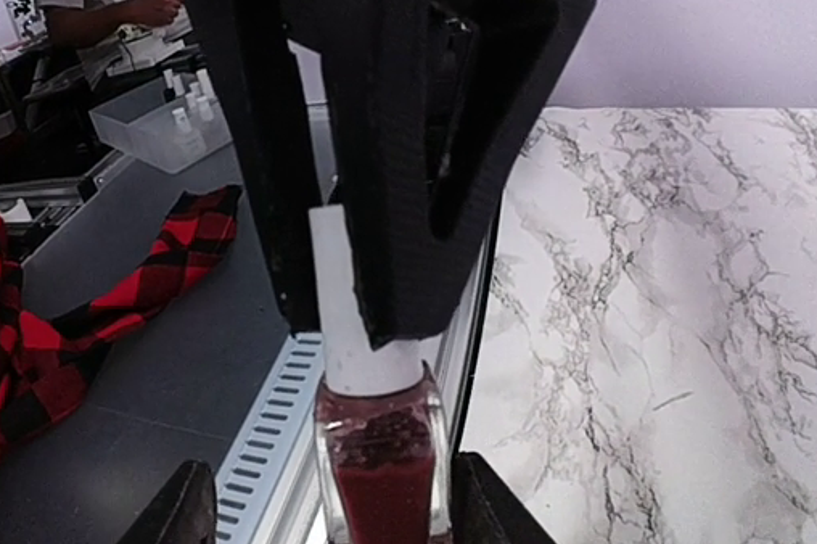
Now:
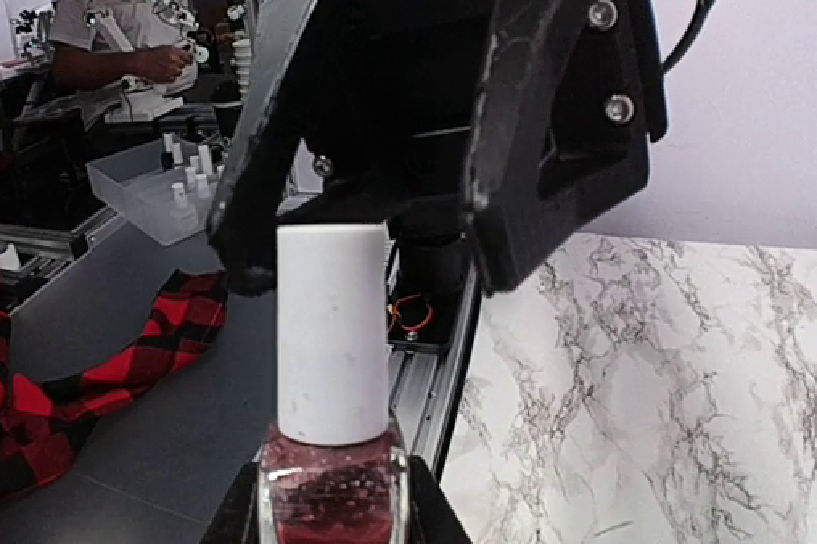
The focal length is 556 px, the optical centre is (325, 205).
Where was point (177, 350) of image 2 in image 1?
[187, 264]
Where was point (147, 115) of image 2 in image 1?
[149, 61]
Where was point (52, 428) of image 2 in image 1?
[61, 361]
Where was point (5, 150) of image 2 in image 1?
[18, 129]
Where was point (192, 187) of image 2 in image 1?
[194, 111]
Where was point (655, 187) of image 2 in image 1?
[667, 62]
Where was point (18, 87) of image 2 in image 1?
[24, 66]
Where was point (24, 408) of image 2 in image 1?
[33, 344]
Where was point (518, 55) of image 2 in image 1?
moved
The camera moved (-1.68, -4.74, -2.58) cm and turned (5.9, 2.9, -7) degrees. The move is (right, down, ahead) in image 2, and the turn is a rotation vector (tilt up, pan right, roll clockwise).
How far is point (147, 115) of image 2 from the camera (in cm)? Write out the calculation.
In image 1: (149, 61)
Lens distortion: too large to triangulate
Estimated depth ≈ 127.7 cm
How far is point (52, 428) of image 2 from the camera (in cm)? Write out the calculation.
In image 1: (61, 361)
Lens distortion: too large to triangulate
Estimated depth ≈ 37.2 cm
